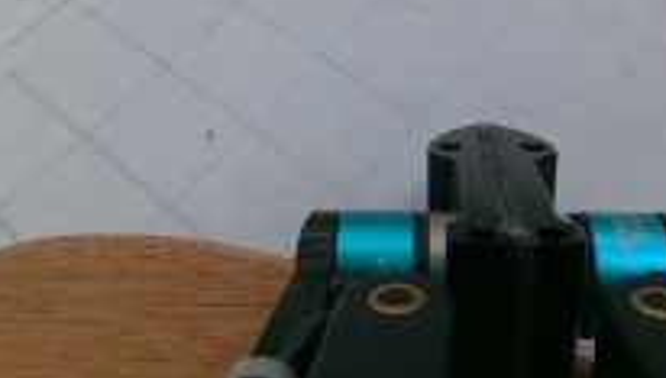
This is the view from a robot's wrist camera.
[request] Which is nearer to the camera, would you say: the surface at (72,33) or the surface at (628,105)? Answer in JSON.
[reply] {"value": "surface at (628,105)"}
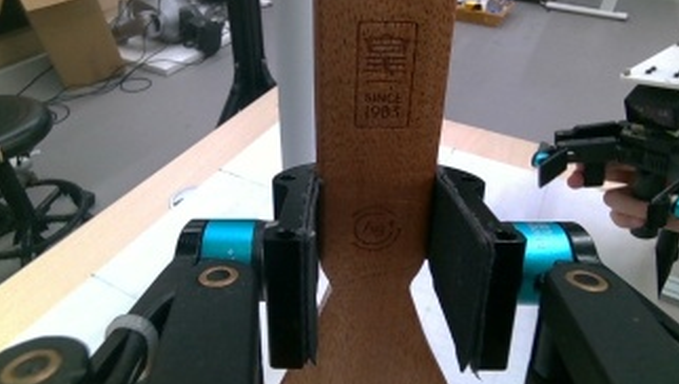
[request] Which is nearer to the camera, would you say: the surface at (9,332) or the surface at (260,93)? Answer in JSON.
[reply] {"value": "surface at (9,332)"}
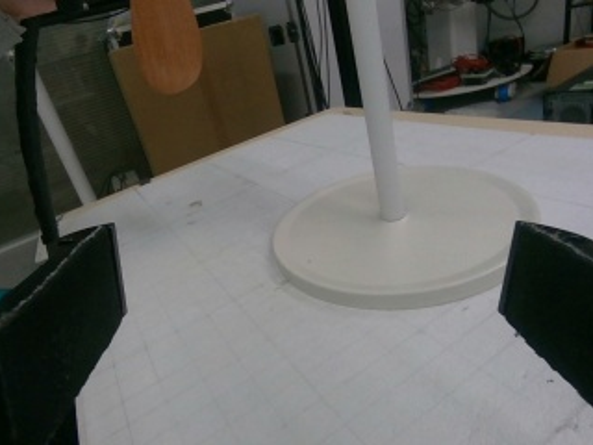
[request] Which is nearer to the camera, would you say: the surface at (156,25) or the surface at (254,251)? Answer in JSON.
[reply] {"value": "surface at (156,25)"}
